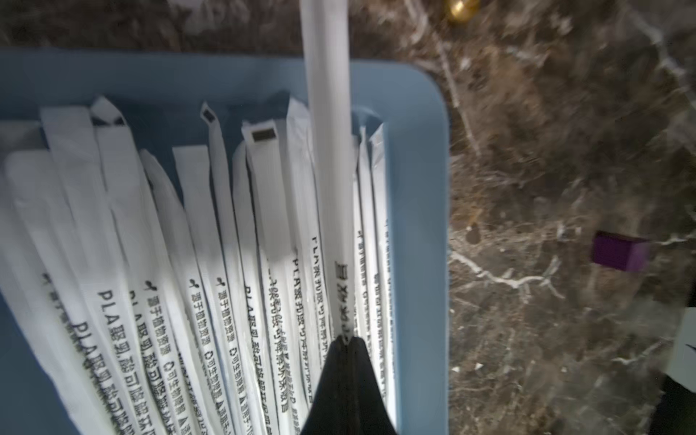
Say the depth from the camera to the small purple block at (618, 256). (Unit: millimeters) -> 242 mm
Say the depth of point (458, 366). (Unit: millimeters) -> 210 mm
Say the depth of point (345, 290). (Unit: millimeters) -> 72 mm
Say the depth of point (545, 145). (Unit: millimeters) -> 207 mm
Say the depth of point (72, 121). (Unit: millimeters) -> 92 mm
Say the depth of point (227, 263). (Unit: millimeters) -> 118 mm
